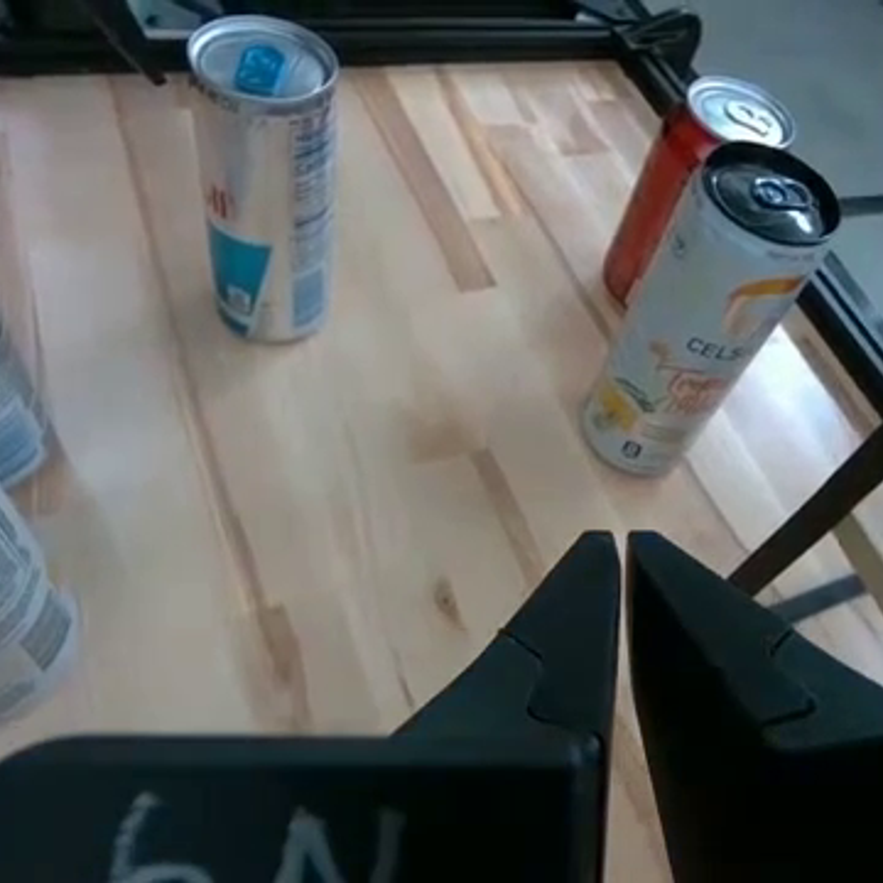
Before the grasp: does the red-lettered can @ [756, 217] fit within a 10cm grip aperture?
(1) No
(2) Yes
Answer: 2
The red-lettered can @ [756, 217]: how long?
(1) 15cm
(2) 31cm
Answer: 1
depth check: the red can @ [729, 111] vs the red-lettered can @ [756, 217], which is farther
(1) the red can
(2) the red-lettered can
Answer: 1
How far is the blue-lettered can @ [261, 62] away from the red-lettered can @ [756, 217]?
(1) 39cm
(2) 81cm
(3) 19cm
(4) 9cm
Answer: 3
